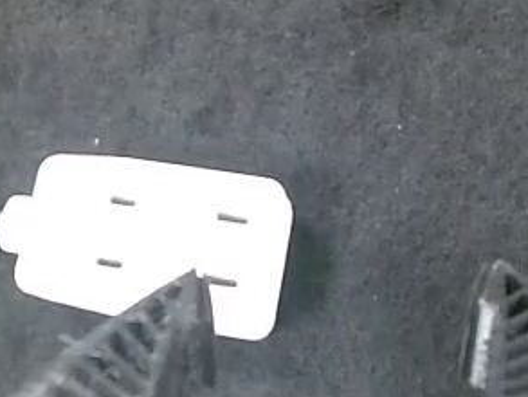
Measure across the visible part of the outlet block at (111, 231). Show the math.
Actual size ≈ 5.8 cm
Edge pixels: (3, 212), (285, 264)
Size in pixels = √((285 - 3)² + (264 - 212)²) = 287 px
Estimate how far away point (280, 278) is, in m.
0.151
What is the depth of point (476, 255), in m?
0.162
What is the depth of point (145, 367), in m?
0.107
